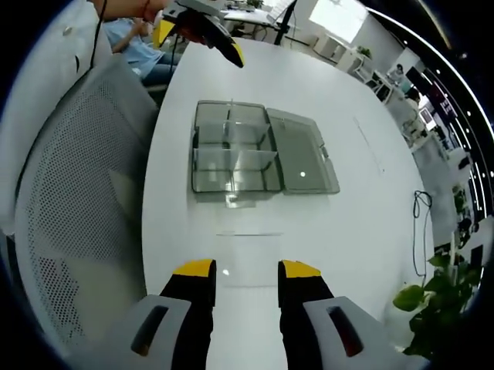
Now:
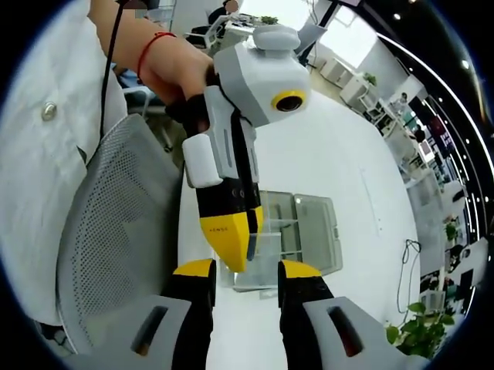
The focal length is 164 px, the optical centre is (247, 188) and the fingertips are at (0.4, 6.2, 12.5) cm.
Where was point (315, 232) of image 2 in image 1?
[299, 153]
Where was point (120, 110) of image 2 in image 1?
[106, 51]
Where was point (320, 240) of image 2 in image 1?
[307, 162]
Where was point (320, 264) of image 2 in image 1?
[310, 186]
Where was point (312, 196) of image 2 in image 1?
[290, 114]
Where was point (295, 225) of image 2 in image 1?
[270, 134]
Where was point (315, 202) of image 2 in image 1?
[295, 122]
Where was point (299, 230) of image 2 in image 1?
[275, 140]
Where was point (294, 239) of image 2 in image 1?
[270, 147]
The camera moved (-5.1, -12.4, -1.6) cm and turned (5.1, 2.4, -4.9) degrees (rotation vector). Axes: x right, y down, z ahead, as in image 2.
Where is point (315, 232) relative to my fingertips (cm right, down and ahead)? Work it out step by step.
In image 1: (299, 153)
Lens distortion: too large to triangulate
Estimated depth ≈ 29.5 cm
Right of the camera ≈ 13.3 cm
Down from the camera ≈ 8.7 cm
Offset = (right, down, depth) − fingertips = (13.3, 8.7, 29.5) − (0.4, 6.2, 12.5) = (12.9, 2.5, 17.0) cm
Would the fingertips close on that exact spot? no
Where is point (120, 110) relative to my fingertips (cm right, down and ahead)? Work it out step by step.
In image 1: (106, 51)
Lens distortion: too large to triangulate
Estimated depth ≈ 13.4 cm
Right of the camera ≈ -15.3 cm
Down from the camera ≈ -9.4 cm
Offset = (right, down, depth) − fingertips = (-15.3, -9.4, 13.4) − (0.4, 6.2, 12.5) = (-15.7, -15.6, 0.9) cm
Would the fingertips close on that exact spot? no
